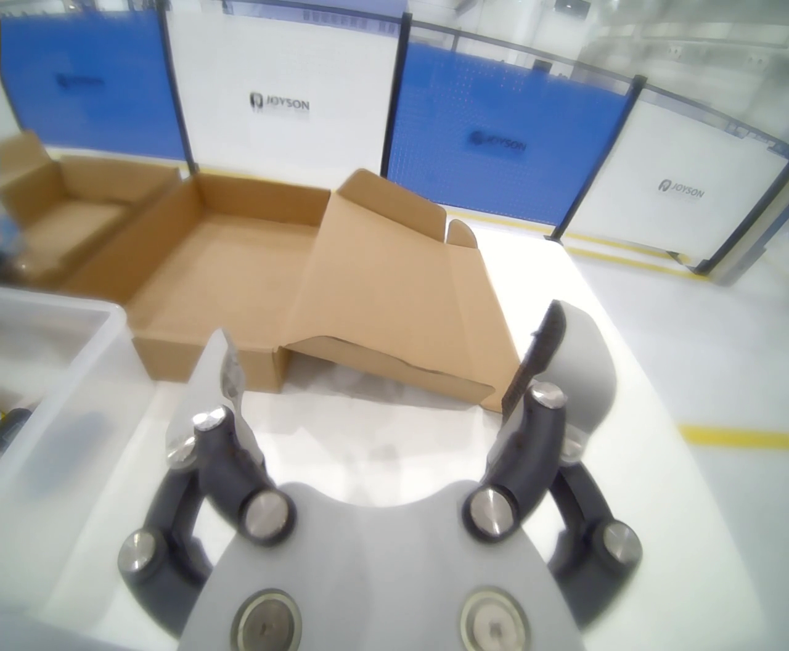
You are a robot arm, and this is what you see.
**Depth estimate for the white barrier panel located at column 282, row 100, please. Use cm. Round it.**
194 centimeters

